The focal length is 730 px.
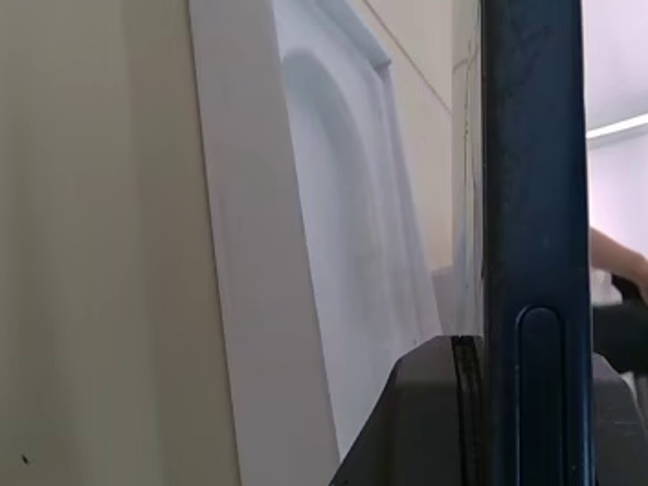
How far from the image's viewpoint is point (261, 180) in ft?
0.664

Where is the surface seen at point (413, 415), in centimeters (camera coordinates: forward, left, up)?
(7.3, -0.9, -1.8)

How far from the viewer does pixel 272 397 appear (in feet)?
0.604

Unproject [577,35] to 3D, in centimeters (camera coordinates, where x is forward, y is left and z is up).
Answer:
(6.6, -2.3, 1.9)

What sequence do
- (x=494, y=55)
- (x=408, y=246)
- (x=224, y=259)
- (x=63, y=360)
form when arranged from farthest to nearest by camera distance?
(x=408, y=246) → (x=224, y=259) → (x=63, y=360) → (x=494, y=55)

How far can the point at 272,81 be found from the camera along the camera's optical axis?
20.8 centimetres

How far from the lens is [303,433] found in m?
0.183

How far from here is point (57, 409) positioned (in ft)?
0.444

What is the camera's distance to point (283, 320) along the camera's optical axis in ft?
0.627

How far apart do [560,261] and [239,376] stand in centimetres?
13.3

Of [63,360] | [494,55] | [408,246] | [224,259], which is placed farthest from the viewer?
[408,246]

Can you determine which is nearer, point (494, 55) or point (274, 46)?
point (494, 55)

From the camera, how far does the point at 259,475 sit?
0.582 feet

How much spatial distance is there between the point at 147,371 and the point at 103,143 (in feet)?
0.172

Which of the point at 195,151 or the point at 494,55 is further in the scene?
the point at 195,151

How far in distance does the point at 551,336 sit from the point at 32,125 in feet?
0.407

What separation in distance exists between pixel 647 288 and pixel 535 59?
3.483 ft

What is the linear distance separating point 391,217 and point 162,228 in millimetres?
151

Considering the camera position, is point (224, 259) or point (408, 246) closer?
point (224, 259)

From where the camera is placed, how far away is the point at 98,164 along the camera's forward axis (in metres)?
0.167

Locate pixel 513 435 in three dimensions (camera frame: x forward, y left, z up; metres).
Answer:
(0.058, -0.016, -0.016)

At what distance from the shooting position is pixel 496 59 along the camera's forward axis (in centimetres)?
6.6
